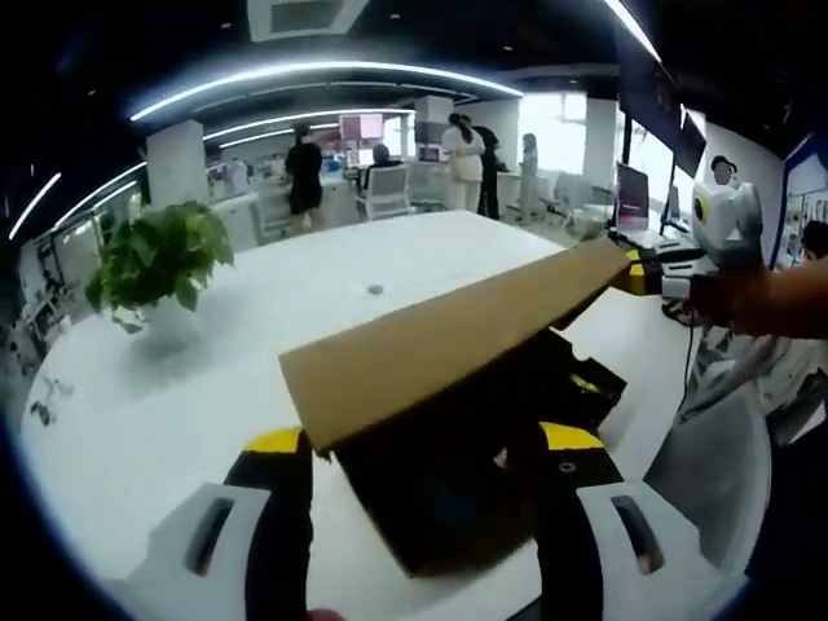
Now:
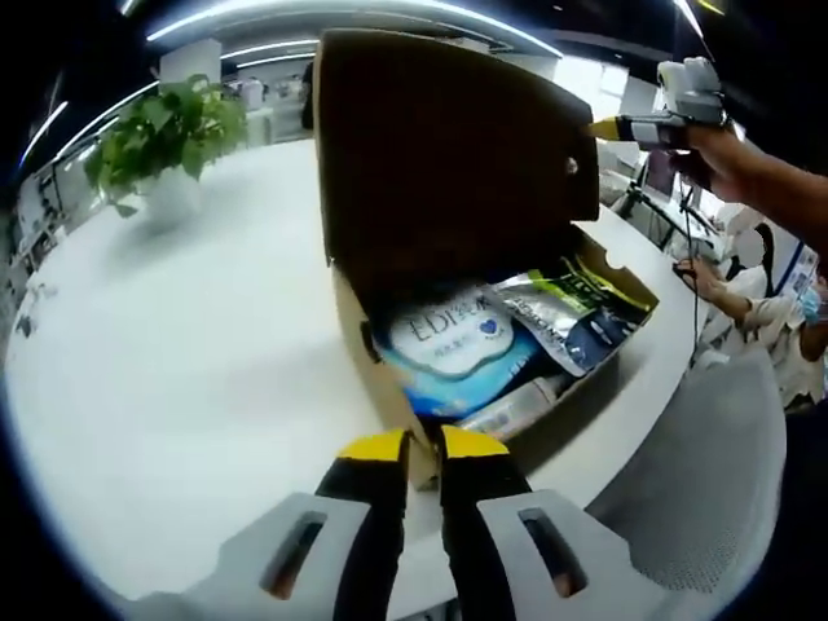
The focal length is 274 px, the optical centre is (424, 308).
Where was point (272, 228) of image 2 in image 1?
[270, 356]
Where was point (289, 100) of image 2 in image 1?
[273, 182]
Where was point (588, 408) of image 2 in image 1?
hidden
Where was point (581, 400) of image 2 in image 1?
hidden
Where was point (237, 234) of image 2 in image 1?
[240, 362]
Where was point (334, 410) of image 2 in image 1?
[344, 523]
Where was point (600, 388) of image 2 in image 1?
hidden
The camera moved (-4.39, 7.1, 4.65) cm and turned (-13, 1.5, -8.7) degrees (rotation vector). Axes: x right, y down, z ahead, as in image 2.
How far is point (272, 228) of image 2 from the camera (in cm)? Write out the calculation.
Same point in image 1: (270, 356)
Lens distortion: too large to triangulate
Depth by eye ≈ 36.5 cm
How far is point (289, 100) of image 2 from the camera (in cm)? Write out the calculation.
Same point in image 1: (273, 182)
Lens distortion: too large to triangulate
Depth by eye ≈ 201.6 cm
